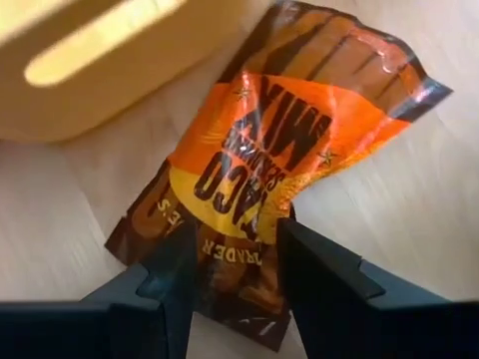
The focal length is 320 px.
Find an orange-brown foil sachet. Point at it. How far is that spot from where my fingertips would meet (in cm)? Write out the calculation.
Where the fingertips would meet: pixel (235, 232), depth: about 10.9 cm
Orange-brown foil sachet: pixel (285, 130), depth: about 10.2 cm
Ahead = object depth - fingertip depth = 10.2 - 10.9 = -0.7 cm
Right of the fingertips: about 1.5 cm
Down from the fingertips: about -3.4 cm
Total distance = sqrt(ahead^2 + right^2 + down^2) = sqrt((-0.7)^2 + 1.5^2 + (-3.4)^2) = 3.8 cm
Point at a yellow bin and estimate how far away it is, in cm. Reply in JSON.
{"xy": [7, 60], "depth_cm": 6.8}
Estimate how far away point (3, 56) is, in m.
0.067
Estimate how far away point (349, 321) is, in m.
0.063
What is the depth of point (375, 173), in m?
0.121
